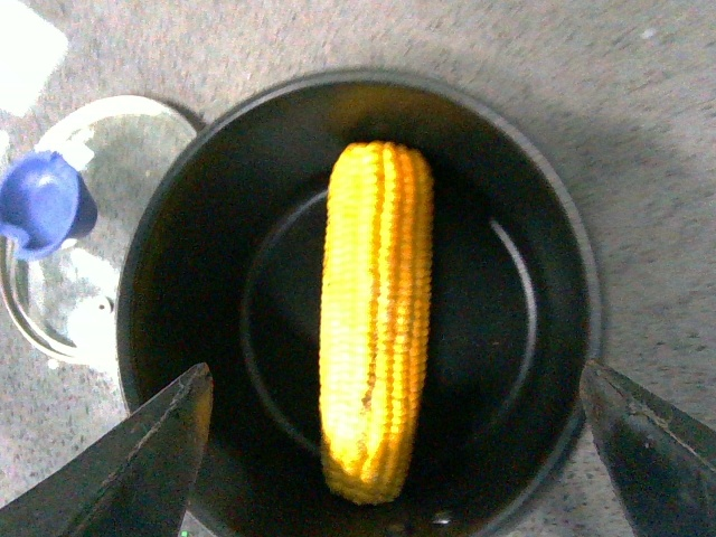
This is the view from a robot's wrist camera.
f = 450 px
> Can you estimate how long the corn is? I need it in centimeters. Answer in a sentence.
I'd put the corn at 15 cm.
> Edge to edge, how wide is the corn? I need it in centimeters. Tell me briefly.
Just about 5 cm.
